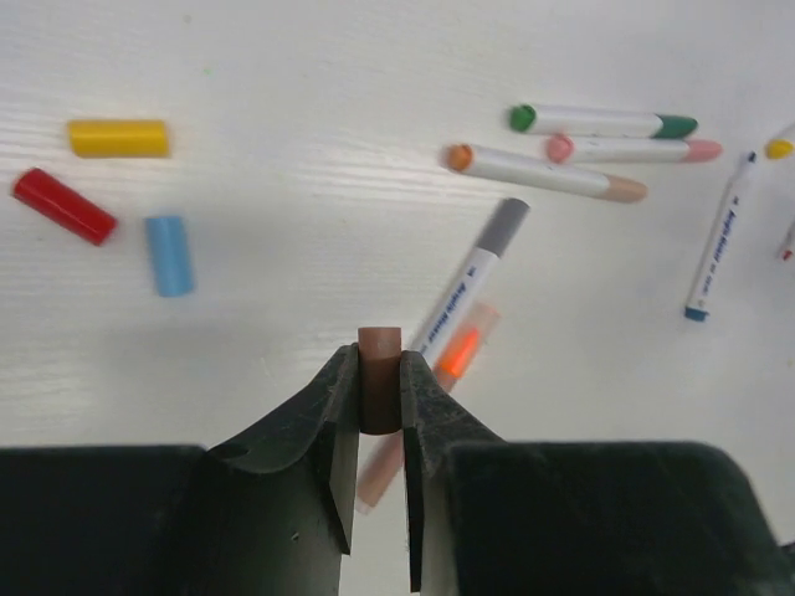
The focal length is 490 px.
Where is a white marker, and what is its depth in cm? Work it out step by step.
Position in the image: (738, 186)
Edge pixels: (694, 319), (747, 156)
Size in the image = sqrt((747 - 694)^2 + (319 - 156)^2) = 171 px
Real size ≈ 11.0 cm
Distance = focal length * real size / size in the image = 490 * 11.0 / 171 = 31.5 cm
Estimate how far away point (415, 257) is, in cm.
22.9
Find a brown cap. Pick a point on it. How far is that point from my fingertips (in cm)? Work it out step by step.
Where the fingertips would meet: at (381, 358), depth ≈ 14.9 cm
Brown cap: at (379, 350), depth ≈ 13.7 cm
Ahead = object depth - fingertip depth = 13.7 - 14.9 = -1.2 cm
Right of the fingertips ≈ 0.0 cm
Down from the fingertips ≈ -0.3 cm
Total distance = sqrt(ahead^2 + right^2 + down^2) = sqrt((-1.2)^2 + 0.0^2 + (-0.3)^2) = 1.2 cm
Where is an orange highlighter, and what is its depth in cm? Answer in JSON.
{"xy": [470, 335], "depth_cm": 24.2}
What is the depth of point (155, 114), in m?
0.176
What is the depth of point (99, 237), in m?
0.173
